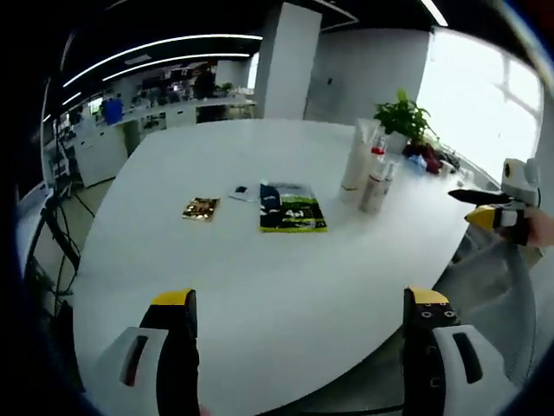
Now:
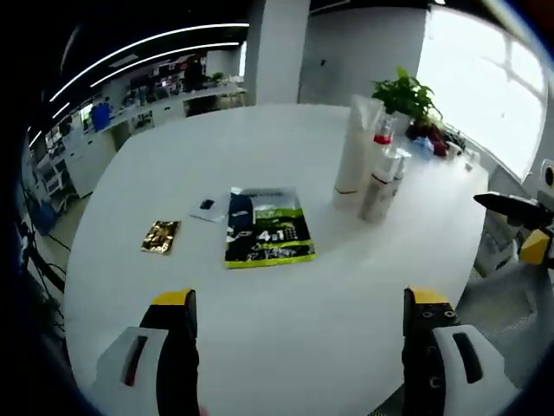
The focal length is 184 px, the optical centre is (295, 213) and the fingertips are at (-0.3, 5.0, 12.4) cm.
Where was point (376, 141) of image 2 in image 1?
[373, 152]
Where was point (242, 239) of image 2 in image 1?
[273, 214]
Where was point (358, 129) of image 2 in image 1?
[360, 143]
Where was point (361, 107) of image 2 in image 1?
[363, 127]
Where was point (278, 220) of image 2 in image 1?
[299, 204]
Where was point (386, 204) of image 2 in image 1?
[379, 200]
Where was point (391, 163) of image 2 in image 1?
[384, 167]
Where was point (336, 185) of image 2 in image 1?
[342, 183]
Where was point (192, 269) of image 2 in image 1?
[232, 233]
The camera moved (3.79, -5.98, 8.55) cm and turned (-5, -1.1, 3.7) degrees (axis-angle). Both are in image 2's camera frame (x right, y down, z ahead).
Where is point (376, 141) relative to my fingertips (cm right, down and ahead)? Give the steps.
Same point in image 1: (373, 152)
Lens distortion: too large to triangulate
Depth by eye ≈ 25.2 cm
Right of the camera ≈ 12.8 cm
Down from the camera ≈ -11.2 cm
From the fingertips = (right, down, depth) − fingertips = (12.8, -11.2, 25.2) − (-0.3, 5.0, 12.4) = (13.1, -16.2, 12.8) cm
Would closing now pinch that exact spot? no
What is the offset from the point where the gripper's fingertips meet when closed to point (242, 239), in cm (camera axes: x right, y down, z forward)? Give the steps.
Same point in image 1: (273, 214)
Lens distortion: small
Without the rotation = (273, 214) rotated by (5, 1.1, -3.7) degrees = (276, 199)
Shift in y = 199 − 239 = -40 px
Pixels from centre = 199 − 213 = -14 px
Depth = (focal length × move down − pixels from centre × move ahead) / shift = (184 × (-5.98) − (-14) × 8.55) / (-40) = (-1100.32 − (-119.7)) / (-40) = -980.62 / (-40) = 24.5 cm
Right of the camera ≈ -7.3 cm
Down from the camera ≈ 3.6 cm
From the fingertips = (right, down, depth) − fingertips = (-7.3, 3.6, 24.5) − (-0.3, 5.0, 12.4) = (-7.0, -1.4, 12.1) cm
Would closing now pinch that exact spot? no
